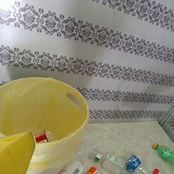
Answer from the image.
Q: From the tips of the fingers, how far forward along the approach axis is the bin located at column 77, row 108?
A: about 35.4 cm
Q: For the next grasp on the bin located at column 77, row 108, shift left or shift right?
A: left
